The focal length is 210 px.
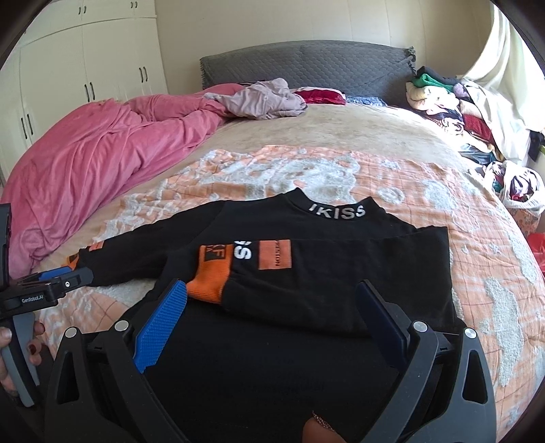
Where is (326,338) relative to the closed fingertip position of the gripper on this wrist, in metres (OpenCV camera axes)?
(0.055, 0.078, 0.053)

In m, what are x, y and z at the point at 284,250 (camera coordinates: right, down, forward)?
(0.019, 0.035, 0.273)

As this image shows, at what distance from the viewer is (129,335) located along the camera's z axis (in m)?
0.060

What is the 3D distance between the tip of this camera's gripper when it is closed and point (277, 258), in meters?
0.138

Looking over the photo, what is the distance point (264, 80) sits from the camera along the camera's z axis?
1678 mm

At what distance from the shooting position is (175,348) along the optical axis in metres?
0.173

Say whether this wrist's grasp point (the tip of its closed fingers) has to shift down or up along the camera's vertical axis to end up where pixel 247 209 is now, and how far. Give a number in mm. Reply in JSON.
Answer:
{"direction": "up", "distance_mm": 61}

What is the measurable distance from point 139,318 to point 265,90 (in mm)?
1184

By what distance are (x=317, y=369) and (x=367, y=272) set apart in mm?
133

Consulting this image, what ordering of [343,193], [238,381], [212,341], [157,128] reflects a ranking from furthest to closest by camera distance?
[157,128] > [343,193] > [212,341] > [238,381]

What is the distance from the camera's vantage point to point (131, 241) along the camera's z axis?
0.326 meters

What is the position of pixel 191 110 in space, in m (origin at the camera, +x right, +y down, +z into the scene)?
(-0.390, -0.558, 0.874)

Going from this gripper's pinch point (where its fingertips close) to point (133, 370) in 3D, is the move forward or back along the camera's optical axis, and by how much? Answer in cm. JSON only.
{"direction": "back", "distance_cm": 8.8}

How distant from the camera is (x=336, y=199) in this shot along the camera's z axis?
374mm

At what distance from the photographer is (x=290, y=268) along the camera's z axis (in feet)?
0.834

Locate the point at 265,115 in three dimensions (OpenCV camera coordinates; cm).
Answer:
(-3.0, -58.0, 101.4)

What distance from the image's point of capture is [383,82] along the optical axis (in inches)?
52.54

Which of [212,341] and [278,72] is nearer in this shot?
[212,341]

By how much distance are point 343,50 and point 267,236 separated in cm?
197.4

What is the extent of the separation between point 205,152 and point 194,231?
48.2cm

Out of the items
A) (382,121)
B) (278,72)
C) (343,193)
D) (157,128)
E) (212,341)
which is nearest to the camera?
(212,341)

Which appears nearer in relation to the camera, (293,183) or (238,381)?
(238,381)

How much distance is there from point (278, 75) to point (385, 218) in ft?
6.284

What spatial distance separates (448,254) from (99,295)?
52.5 centimetres

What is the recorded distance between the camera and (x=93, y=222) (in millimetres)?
432

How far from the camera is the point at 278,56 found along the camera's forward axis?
4.969ft

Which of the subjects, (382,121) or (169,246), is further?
(382,121)
